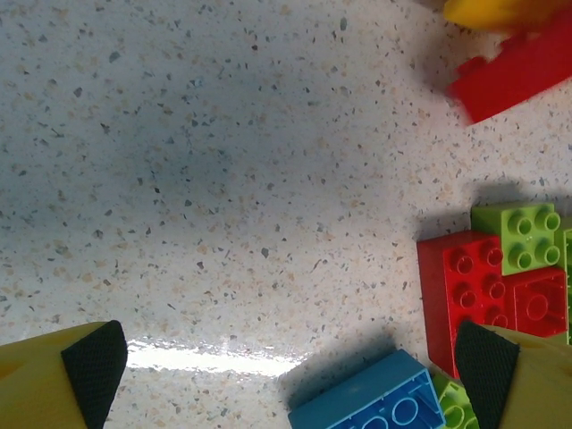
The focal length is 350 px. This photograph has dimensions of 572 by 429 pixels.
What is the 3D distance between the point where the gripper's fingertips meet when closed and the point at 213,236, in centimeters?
6.6

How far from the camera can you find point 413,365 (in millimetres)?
156

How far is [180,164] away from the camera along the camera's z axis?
0.140m

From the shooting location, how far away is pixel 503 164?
179mm

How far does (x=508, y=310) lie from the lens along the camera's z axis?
162 mm

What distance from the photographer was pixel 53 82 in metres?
0.126

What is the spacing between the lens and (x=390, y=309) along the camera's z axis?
0.561 feet

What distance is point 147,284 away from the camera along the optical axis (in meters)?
0.141

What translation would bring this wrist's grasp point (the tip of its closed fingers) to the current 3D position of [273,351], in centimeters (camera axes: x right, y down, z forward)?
(-0.7, 2.8, 6.5)

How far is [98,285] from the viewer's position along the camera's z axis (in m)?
0.136

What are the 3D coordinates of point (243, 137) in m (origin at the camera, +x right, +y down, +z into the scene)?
(-0.018, -0.032, 0.145)

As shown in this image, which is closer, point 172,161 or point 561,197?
point 172,161

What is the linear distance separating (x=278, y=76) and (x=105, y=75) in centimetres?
6.7

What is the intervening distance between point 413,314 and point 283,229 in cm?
8.1

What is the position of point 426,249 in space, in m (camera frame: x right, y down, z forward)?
(0.067, 0.017, 0.164)

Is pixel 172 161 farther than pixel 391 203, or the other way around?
pixel 391 203

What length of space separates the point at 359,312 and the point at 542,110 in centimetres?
14.4

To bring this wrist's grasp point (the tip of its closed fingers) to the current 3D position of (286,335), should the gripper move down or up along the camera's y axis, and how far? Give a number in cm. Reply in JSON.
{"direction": "down", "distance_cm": 2.1}

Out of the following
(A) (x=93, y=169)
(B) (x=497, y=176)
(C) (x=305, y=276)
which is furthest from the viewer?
(B) (x=497, y=176)

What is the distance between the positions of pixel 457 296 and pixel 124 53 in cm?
17.1

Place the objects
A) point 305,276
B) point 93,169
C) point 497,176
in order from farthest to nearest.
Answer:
point 497,176 > point 305,276 > point 93,169

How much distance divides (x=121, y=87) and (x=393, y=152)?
11.9 centimetres

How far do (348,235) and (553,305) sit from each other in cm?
10.9

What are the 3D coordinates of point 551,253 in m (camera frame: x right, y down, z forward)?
(0.129, 0.019, 0.166)

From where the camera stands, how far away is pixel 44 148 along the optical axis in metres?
0.127

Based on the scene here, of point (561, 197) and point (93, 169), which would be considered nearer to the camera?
point (93, 169)

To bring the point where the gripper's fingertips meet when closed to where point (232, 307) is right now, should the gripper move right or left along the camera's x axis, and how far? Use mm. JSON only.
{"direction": "left", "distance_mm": 24}
